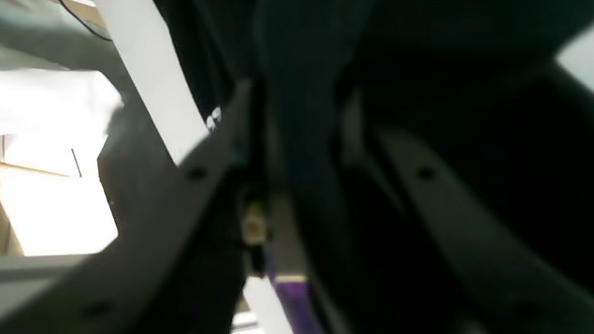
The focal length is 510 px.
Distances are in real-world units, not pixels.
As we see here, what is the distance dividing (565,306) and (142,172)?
2.874ft

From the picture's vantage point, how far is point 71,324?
58 millimetres

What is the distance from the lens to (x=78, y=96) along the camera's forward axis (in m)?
0.998

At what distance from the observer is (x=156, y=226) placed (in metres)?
0.075

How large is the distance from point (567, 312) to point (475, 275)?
0.011m

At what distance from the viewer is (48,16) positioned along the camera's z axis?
1.004 metres

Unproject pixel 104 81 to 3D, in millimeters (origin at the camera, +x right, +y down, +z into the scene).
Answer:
(-378, -169, 1009)

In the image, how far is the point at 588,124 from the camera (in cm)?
19.1

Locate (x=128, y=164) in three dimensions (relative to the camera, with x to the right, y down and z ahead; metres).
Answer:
(-0.303, -0.007, 0.938)

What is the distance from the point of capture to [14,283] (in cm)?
25.7

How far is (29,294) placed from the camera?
25.9 centimetres

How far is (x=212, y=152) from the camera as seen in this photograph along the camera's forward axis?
0.306 ft

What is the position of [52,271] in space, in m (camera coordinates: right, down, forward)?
(-0.125, 0.053, 0.272)

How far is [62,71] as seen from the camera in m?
0.961
